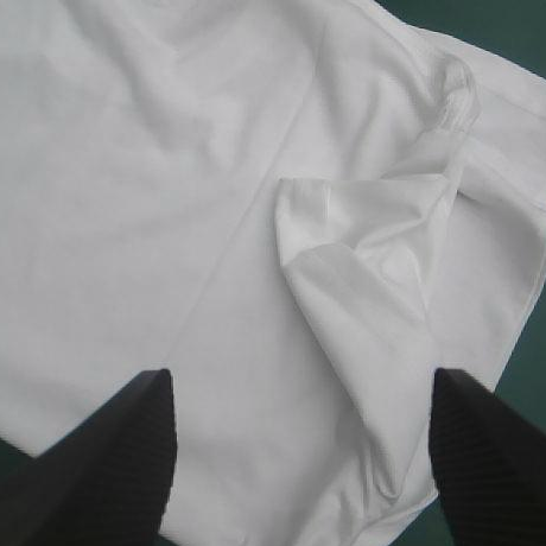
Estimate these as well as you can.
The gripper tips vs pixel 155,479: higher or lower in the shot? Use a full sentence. The gripper tips are higher in the shot.
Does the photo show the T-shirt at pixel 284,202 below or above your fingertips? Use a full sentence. The T-shirt at pixel 284,202 appears above the fingertips in the photo.
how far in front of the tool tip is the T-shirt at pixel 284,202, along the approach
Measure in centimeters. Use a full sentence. Moving straight along its axis, the tool tip reaches the level of the T-shirt at pixel 284,202 after 21.6 centimeters.
